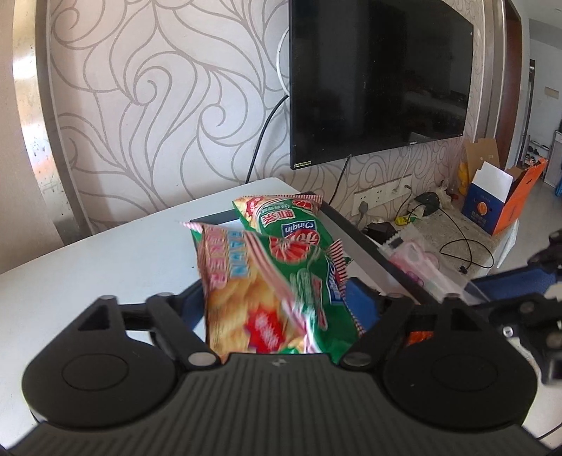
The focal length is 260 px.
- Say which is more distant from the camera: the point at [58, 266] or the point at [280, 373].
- the point at [58, 266]
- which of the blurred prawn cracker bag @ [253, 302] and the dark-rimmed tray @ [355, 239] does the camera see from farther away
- the dark-rimmed tray
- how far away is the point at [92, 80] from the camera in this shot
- 0.32 m
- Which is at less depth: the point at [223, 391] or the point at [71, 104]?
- the point at [223, 391]
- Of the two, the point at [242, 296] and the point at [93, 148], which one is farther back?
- the point at [93, 148]
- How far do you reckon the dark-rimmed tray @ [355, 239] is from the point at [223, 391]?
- 0.26 m
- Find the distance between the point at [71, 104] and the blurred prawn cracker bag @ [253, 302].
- 0.48 m
